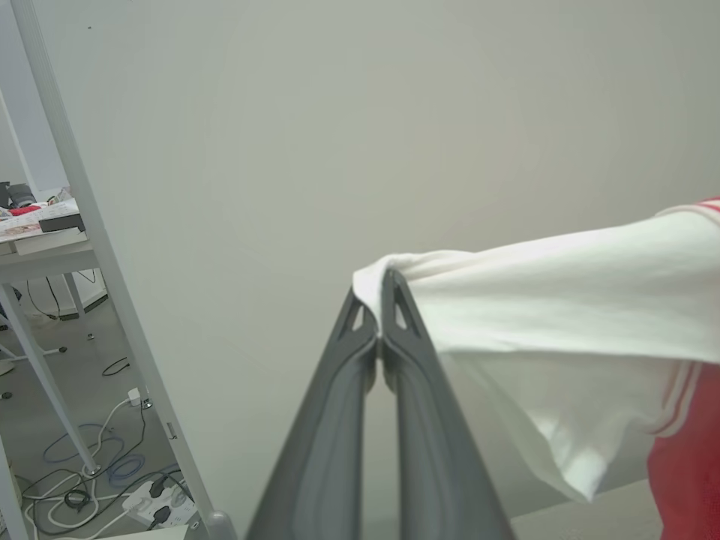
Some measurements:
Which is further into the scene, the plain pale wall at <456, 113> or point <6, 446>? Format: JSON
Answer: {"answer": "point <6, 446>"}
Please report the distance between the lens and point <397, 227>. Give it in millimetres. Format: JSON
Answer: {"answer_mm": 491}
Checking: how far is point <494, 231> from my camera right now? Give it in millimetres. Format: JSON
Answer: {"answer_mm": 497}
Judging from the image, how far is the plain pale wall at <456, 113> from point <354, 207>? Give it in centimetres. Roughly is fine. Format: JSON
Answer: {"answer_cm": 17}
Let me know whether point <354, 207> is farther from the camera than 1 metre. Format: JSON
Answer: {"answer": false}
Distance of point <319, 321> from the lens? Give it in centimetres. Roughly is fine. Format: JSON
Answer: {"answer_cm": 53}
